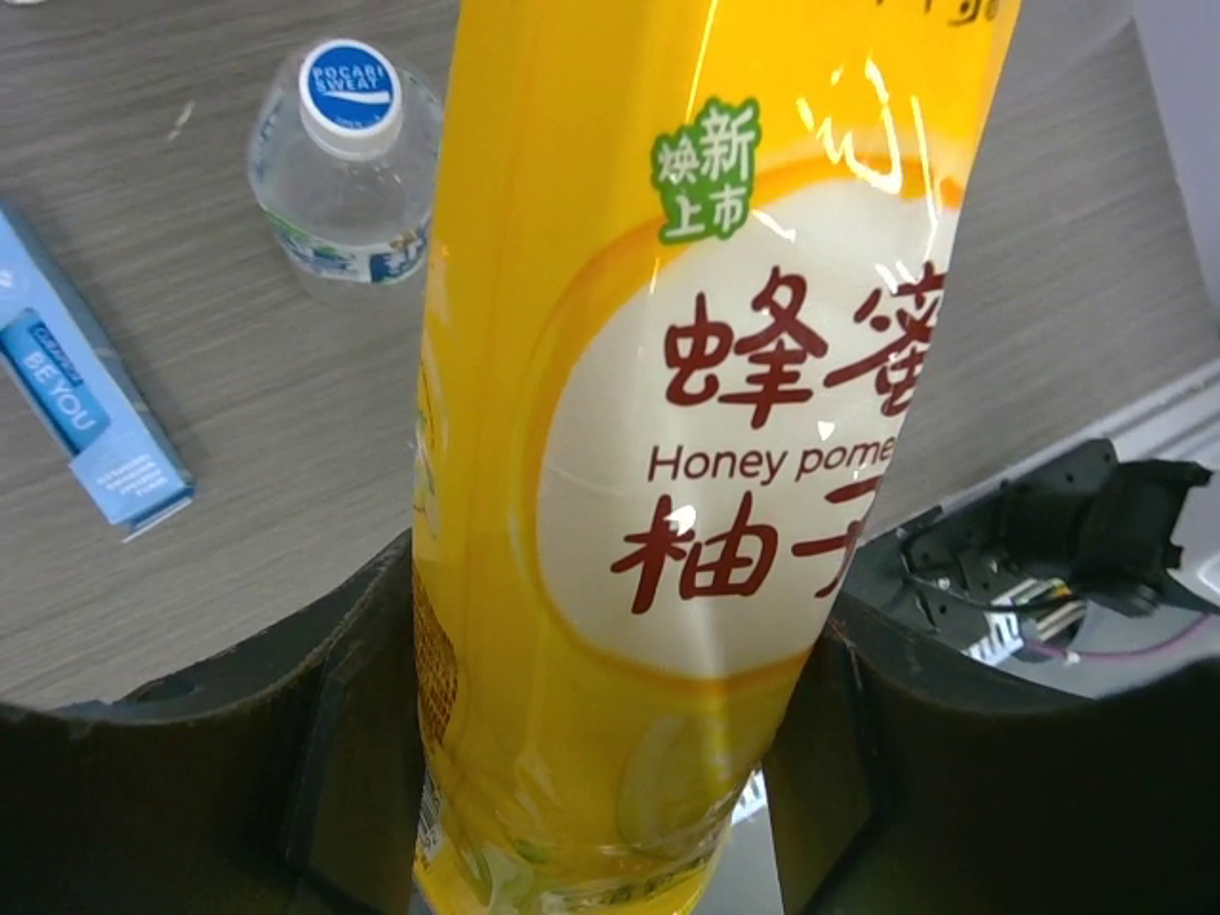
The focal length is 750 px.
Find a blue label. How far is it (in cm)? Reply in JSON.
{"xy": [349, 77], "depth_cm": 22.2}
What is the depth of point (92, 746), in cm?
4.6
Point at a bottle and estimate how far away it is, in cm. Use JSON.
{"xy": [345, 142], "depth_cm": 22.6}
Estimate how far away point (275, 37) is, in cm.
39.4
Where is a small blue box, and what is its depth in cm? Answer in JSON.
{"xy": [61, 361], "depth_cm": 34.6}
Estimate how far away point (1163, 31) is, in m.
0.579
